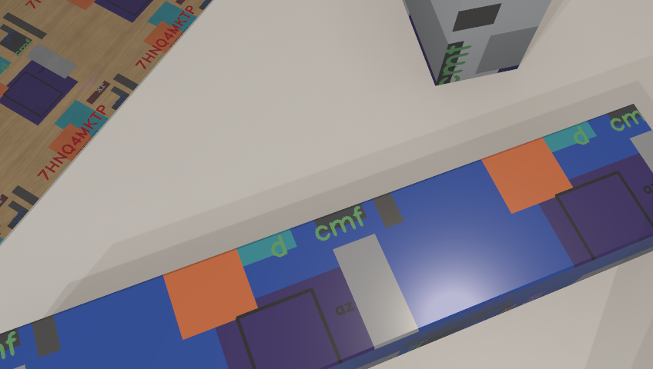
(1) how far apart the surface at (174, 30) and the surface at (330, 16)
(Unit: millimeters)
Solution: 1245
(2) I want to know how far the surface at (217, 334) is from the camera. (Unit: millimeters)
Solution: 182
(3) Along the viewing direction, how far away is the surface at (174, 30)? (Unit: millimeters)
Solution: 1443
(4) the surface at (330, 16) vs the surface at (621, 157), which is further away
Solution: surface at (330, 16)
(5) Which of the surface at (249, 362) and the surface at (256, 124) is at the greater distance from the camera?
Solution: surface at (256, 124)
